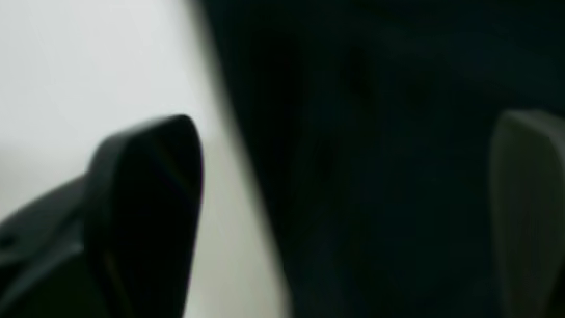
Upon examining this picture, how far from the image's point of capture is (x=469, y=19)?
0.175 meters

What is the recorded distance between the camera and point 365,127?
18.7 centimetres

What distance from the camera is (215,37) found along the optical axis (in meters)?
0.200

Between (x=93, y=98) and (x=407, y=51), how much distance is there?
4.50 inches

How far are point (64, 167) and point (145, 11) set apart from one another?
2.60 inches

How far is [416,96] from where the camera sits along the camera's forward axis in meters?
0.181

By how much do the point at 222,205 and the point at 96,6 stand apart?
0.083m

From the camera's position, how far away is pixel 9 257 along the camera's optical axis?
0.247 ft

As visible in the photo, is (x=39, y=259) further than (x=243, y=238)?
No

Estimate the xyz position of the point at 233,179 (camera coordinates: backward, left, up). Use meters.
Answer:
(-0.203, 0.016, -0.007)

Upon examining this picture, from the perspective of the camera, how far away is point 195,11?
0.201 metres

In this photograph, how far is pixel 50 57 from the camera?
22.1 centimetres

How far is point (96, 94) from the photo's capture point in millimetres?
216

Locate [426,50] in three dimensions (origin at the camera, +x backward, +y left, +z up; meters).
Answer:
(-0.179, -0.047, 0.035)

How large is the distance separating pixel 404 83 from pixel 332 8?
0.112 ft

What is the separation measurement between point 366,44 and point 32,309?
137 millimetres

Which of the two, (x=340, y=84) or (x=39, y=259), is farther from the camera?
(x=340, y=84)

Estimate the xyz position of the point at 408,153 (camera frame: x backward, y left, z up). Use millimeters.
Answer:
(-183, -42, 2)

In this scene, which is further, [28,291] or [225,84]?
[225,84]

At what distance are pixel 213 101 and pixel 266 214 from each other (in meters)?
0.043

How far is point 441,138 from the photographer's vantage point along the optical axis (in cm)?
17.9
